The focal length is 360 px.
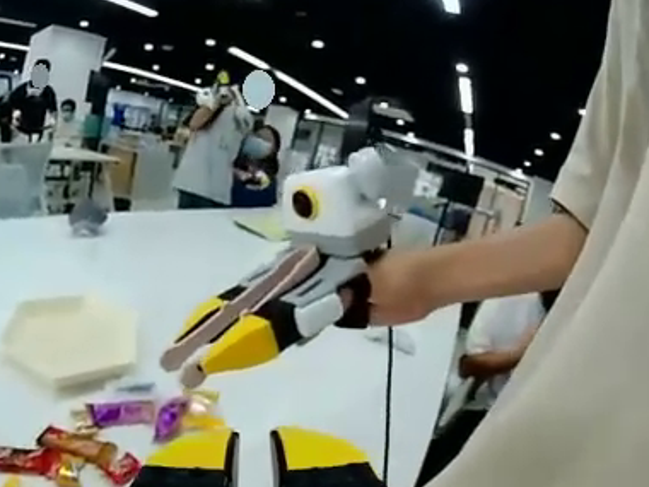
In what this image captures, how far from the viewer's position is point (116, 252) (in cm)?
81.6

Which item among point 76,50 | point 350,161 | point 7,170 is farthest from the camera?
point 76,50

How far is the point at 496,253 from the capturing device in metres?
0.31

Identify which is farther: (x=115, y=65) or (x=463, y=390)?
(x=115, y=65)

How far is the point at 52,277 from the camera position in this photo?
1.892 ft

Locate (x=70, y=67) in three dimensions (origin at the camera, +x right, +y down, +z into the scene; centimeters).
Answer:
(-341.1, -260.6, 374.7)

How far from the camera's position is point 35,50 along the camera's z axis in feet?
11.27

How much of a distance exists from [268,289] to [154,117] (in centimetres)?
590.6

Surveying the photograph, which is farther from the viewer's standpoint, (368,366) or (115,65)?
(115,65)

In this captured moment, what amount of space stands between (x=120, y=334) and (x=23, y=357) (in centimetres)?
16.2

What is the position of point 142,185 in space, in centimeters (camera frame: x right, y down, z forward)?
(-225.1, -75.9, 409.4)

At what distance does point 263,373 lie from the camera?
0.54m

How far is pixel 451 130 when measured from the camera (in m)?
5.55

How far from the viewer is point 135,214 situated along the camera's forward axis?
47.35 inches

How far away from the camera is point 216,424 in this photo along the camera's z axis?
15.29 inches

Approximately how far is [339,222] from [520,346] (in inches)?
38.97

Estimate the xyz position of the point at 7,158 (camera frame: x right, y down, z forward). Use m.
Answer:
(-1.872, -0.566, 1.523)

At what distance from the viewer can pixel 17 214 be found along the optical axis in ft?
2.86

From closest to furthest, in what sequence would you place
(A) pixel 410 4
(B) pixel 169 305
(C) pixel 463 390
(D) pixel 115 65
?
1. (B) pixel 169 305
2. (C) pixel 463 390
3. (A) pixel 410 4
4. (D) pixel 115 65

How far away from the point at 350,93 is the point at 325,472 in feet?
20.45

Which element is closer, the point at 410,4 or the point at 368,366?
the point at 368,366

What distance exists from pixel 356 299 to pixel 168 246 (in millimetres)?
854

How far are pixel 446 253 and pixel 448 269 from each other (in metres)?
0.01
